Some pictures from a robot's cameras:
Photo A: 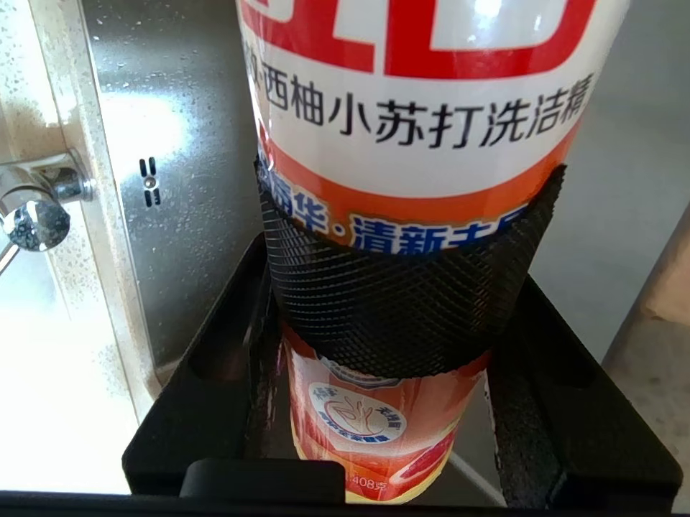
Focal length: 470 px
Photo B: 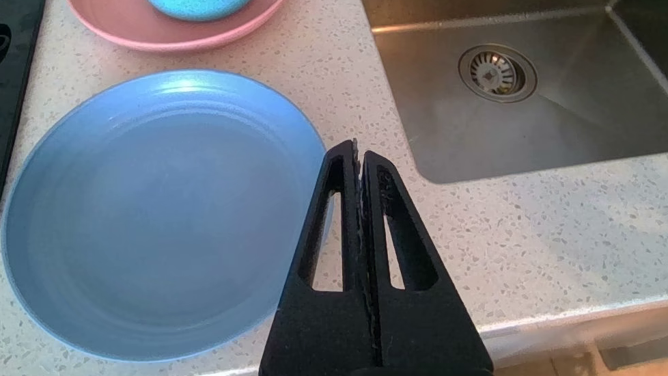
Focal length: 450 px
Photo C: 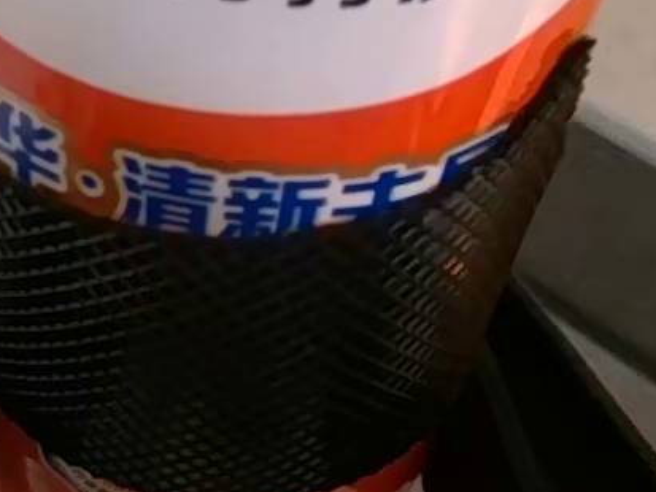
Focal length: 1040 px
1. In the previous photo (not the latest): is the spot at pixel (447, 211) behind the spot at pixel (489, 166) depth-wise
nope
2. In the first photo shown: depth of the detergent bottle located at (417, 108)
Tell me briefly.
Roughly 0.056 metres.
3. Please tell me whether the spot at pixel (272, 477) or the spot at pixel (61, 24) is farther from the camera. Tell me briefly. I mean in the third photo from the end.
The spot at pixel (61, 24), I'd say.
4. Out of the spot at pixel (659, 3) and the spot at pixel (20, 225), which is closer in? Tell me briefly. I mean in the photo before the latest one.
The spot at pixel (20, 225), it seems.
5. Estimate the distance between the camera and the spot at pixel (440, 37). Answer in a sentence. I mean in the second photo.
Its depth is about 0.691 metres.
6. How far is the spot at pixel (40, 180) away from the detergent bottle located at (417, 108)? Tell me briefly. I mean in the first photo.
Best guess: 0.438 metres.
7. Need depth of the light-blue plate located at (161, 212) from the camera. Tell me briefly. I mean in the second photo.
Somewhere near 0.283 metres.
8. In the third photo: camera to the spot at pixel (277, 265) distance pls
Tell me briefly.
0.075 metres.
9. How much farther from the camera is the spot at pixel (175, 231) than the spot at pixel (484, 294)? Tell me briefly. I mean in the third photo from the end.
Something like 0.394 metres.
